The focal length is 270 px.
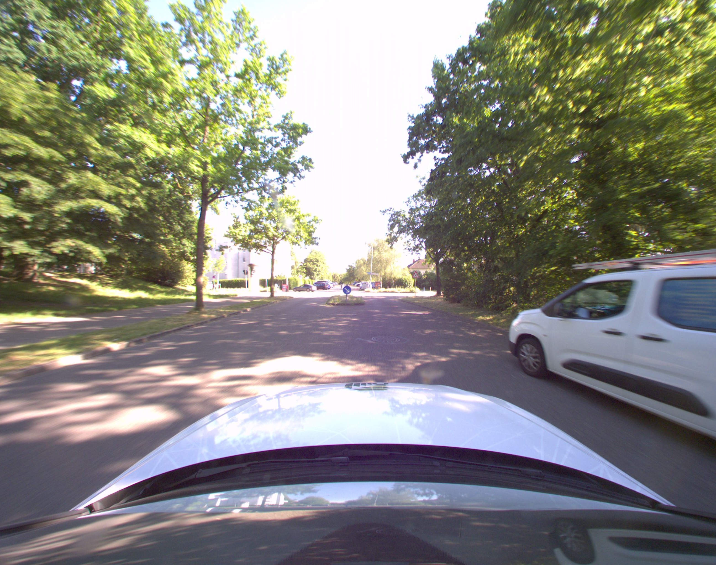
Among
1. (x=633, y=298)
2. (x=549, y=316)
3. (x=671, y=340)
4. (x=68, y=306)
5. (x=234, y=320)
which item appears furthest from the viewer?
(x=68, y=306)

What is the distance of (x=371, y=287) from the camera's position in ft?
184

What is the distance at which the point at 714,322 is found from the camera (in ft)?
7.87

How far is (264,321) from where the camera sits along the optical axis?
36.5 ft

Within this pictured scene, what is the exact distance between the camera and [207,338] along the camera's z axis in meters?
7.88

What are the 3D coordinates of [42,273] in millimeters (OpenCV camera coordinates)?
(-22597, -534, 18920)

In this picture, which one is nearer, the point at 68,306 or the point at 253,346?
the point at 253,346

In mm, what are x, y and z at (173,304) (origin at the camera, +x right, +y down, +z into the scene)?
(-12503, 1514, 17697)

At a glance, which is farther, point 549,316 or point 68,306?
point 68,306

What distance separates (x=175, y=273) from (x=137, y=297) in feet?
29.7

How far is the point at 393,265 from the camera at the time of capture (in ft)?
167

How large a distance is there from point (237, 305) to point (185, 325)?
841cm

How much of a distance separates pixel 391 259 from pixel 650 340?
159 ft

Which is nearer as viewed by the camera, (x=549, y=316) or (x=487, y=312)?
(x=549, y=316)

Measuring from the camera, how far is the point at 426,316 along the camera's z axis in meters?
12.5

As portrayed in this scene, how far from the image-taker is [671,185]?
6145 mm

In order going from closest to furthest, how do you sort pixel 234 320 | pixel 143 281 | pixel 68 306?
1. pixel 234 320
2. pixel 68 306
3. pixel 143 281

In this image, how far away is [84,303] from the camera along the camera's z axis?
1465cm

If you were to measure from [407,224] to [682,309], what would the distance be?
79.5 ft

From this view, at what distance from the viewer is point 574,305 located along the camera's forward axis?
12.6ft

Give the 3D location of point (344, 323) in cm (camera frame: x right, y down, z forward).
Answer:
(-70, 158, 1013)

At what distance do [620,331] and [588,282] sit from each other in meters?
0.83

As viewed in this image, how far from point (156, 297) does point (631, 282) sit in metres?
26.5
